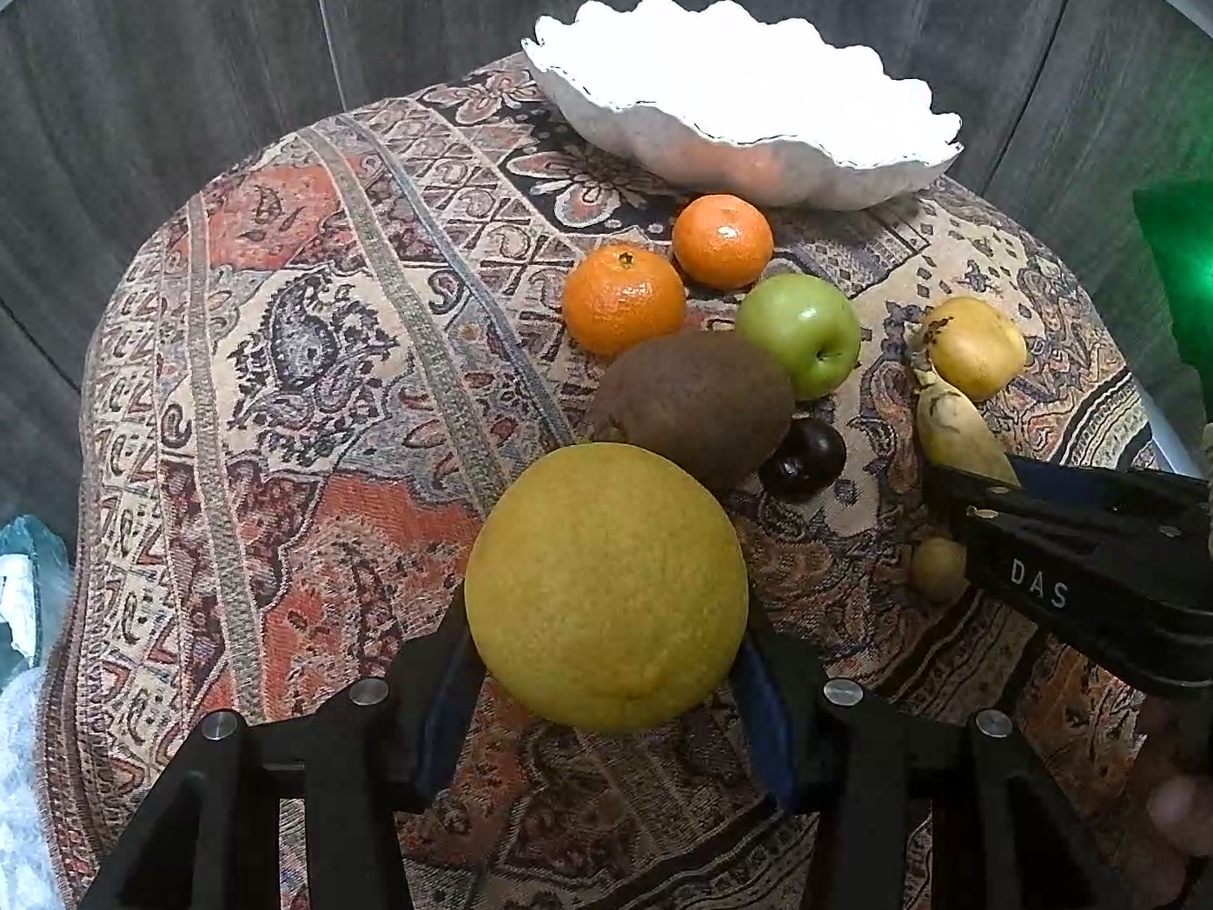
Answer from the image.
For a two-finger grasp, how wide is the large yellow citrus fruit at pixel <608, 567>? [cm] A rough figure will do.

5 cm

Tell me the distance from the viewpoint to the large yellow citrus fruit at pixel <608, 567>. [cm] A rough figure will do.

8 cm

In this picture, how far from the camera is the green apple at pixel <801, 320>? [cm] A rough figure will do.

17 cm

